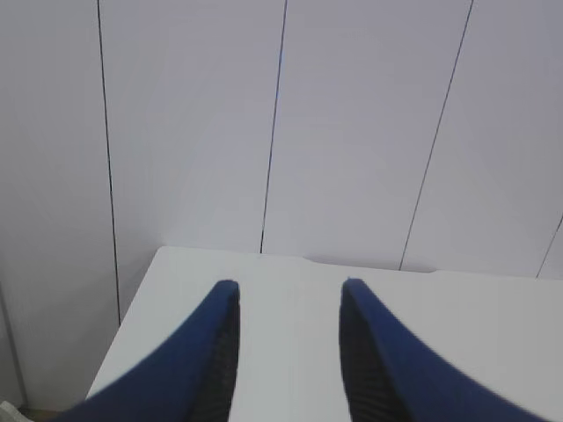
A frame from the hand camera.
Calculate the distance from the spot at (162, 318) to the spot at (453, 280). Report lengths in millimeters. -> Roughly 790 millimeters.
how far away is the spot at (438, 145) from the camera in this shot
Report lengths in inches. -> Close to 43 inches.
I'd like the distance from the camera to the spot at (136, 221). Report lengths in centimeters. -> The spot at (136, 221) sits about 118 centimeters away.
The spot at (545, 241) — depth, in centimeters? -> About 122 centimeters from the camera.
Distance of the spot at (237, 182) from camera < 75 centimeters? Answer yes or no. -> No.
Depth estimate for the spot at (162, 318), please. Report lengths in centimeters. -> The depth is 96 centimeters.
